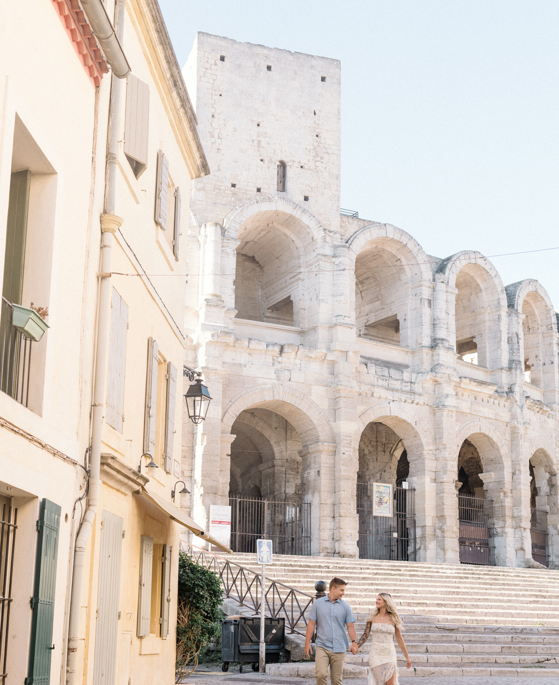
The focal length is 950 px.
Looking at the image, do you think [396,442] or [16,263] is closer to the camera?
[16,263]

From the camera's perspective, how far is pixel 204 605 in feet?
44.3

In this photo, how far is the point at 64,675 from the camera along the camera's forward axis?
7.53 meters

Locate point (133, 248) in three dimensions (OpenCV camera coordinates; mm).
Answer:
(-1542, -990, 9996)

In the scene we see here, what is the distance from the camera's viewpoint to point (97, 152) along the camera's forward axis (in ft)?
28.7

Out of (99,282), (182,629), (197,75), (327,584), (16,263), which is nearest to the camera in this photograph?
(16,263)

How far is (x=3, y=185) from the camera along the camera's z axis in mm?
6148

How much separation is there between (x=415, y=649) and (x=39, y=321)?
11793 mm

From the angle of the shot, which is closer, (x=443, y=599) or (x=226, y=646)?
(x=226, y=646)

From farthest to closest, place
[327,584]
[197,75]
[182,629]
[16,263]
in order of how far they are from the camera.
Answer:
[197,75]
[327,584]
[182,629]
[16,263]

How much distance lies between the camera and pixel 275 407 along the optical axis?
1014 inches

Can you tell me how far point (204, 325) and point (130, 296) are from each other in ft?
46.9

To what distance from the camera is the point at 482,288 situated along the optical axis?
100 ft

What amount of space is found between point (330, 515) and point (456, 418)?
17.8 ft

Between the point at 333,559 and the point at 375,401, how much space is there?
548cm

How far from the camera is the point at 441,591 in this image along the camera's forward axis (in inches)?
839

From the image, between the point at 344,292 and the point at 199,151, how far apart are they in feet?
42.2

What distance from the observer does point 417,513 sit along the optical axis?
88.6 ft

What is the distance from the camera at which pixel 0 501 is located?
6611 millimetres

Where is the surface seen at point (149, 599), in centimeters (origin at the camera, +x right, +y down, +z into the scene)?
(-145, 285, 1066)

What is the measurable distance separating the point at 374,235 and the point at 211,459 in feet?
28.8

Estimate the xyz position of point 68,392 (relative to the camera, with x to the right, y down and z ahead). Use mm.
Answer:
(-1730, 407, 7814)

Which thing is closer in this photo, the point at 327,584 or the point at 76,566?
the point at 76,566
